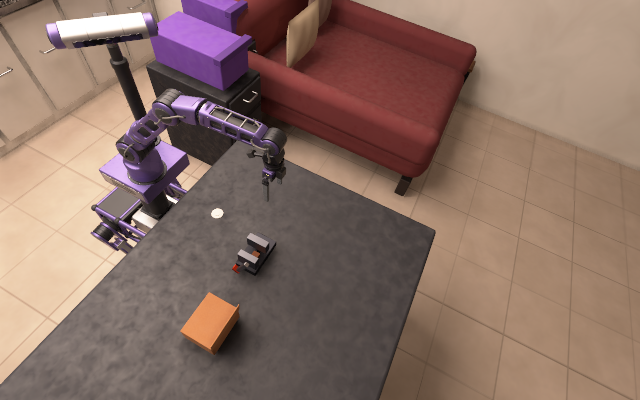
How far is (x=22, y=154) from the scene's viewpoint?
247.4 centimetres

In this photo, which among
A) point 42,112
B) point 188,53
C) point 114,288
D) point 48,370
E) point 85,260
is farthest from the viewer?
point 42,112

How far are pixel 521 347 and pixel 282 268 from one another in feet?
5.603

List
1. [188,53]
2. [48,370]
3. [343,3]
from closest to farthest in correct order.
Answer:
[48,370], [188,53], [343,3]

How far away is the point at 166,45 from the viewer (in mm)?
1956

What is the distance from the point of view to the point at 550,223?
270.2 centimetres

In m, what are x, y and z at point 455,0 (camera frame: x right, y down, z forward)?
(1.155, -1.700, 2.892)

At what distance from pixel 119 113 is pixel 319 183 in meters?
2.143

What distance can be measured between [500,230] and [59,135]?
3.468 meters

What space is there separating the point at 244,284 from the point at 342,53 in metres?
2.265

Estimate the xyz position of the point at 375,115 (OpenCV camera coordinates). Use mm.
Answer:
(358, -545, 2191)

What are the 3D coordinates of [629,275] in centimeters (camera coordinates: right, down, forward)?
(228.6, 55.8, 250.8)

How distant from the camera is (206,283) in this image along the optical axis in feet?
4.229

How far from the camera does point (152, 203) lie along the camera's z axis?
1.599m

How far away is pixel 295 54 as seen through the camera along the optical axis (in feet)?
8.115

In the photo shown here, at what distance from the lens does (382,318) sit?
129.3 centimetres

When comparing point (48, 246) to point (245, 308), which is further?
point (48, 246)

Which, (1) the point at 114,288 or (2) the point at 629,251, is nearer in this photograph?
(1) the point at 114,288

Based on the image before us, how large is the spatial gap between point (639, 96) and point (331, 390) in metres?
3.406

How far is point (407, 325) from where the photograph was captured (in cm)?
209.6

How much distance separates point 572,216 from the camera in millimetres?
2772

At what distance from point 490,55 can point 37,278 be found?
3.813m

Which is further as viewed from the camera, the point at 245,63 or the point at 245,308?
the point at 245,63
